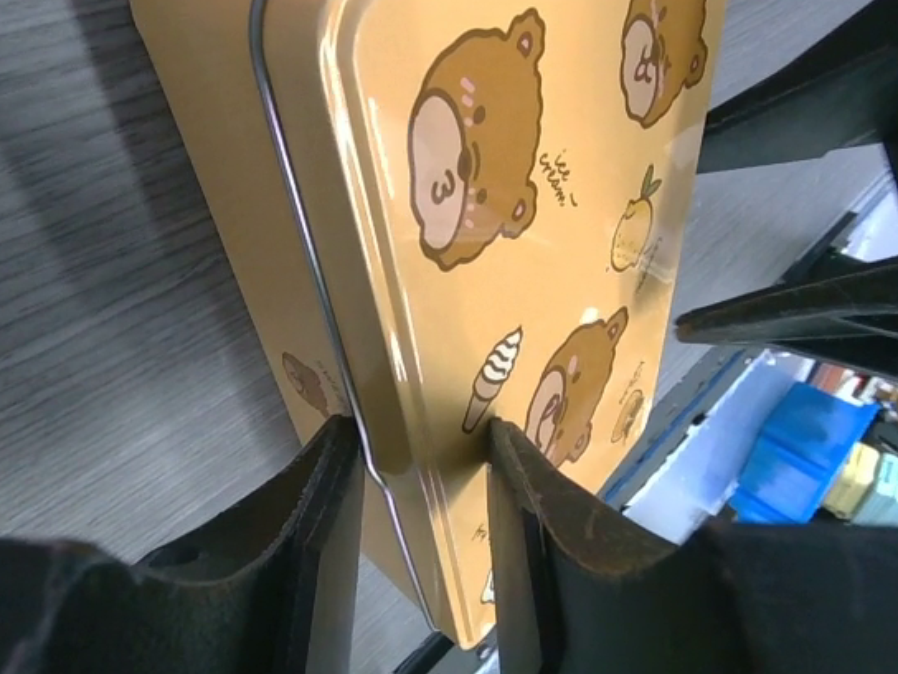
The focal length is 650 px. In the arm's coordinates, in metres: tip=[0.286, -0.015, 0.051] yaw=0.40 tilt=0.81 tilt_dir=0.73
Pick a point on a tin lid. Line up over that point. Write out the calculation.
Tin lid: pixel (534, 147)
Where the gripper would land: (304, 345)
Error right in the picture ≈ 0.018 m
Error up in the picture ≈ 0.064 m
Picture right, in the arm's axes = (cos(yaw), sin(yaw)) = (cos(0.40), sin(0.40)) = (0.921, 0.389)
Picture up, in the arm's axes = (-sin(yaw), cos(yaw)) = (-0.389, 0.921)
Move = error right × picture right + error up × picture up = 0.018 × (0.921, 0.389) + 0.064 × (-0.389, 0.921) = (-0.008, 0.066) m
Target = tip + move = (0.286, -0.015) + (-0.008, 0.066) = (0.278, 0.051) m
Length of the move = √((-0.008)² + 0.066²) = 0.066 m
Already lined up (within 0.02 m)? 0.066 ≥ 0.02, so no
